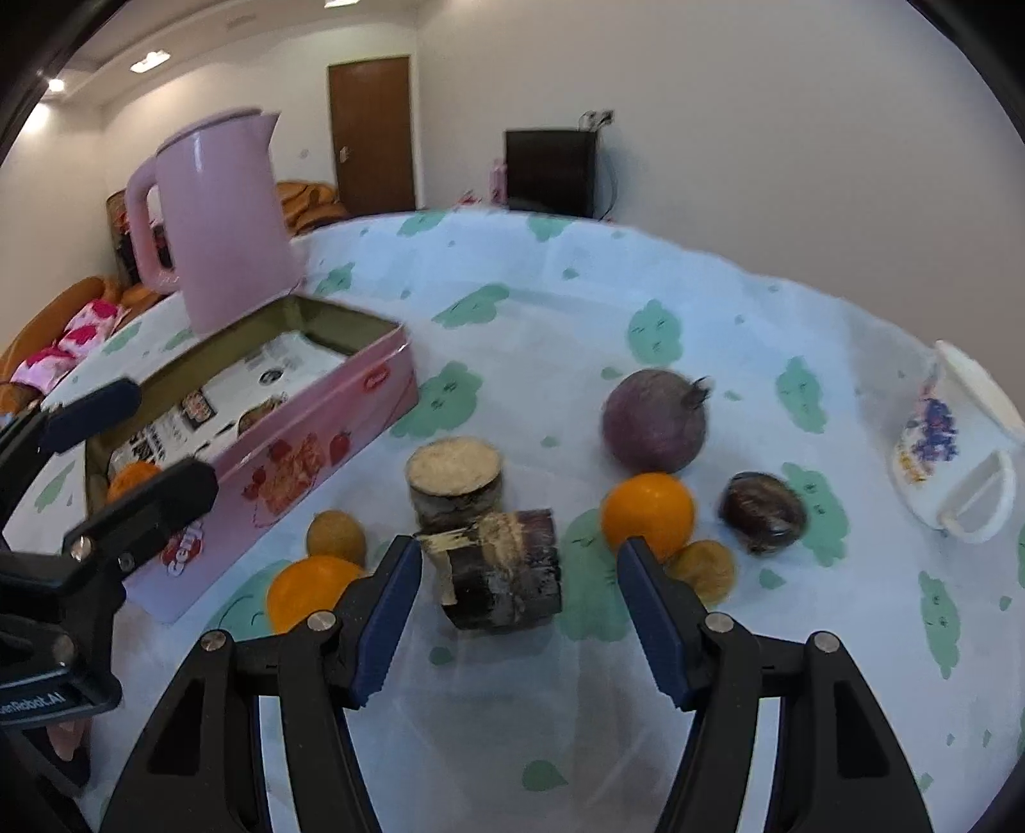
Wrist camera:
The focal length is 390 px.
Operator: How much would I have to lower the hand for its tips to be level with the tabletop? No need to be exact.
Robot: 0.02 metres
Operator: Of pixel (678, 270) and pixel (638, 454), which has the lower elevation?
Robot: pixel (638, 454)
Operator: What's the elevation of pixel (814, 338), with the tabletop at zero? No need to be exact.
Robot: 0.03 metres
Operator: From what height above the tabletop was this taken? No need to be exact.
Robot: 0.14 metres
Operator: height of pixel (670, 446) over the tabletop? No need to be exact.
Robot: 0.03 metres
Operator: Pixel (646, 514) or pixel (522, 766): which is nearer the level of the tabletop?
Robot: pixel (522, 766)
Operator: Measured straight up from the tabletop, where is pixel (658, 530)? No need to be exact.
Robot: 0.02 metres
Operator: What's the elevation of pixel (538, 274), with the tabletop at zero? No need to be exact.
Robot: 0.02 metres
